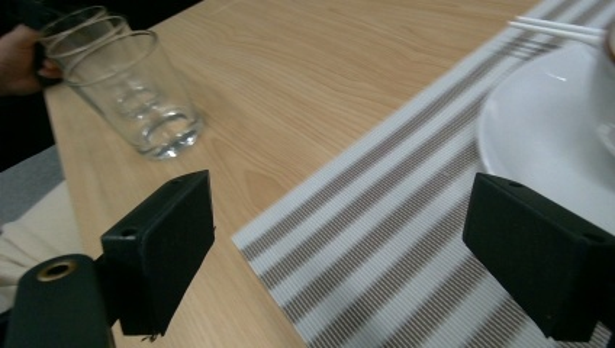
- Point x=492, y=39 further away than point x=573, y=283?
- yes
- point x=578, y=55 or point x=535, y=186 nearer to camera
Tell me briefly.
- Of point x=578, y=55 and point x=535, y=186, the one in front from the camera's view is point x=535, y=186.
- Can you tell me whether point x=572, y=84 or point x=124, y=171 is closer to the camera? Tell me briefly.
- Of point x=572, y=84 and point x=124, y=171, the one in front from the camera's view is point x=572, y=84.
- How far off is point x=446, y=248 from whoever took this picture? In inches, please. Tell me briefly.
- The camera sees point x=446, y=248 at a depth of 6.5 in.
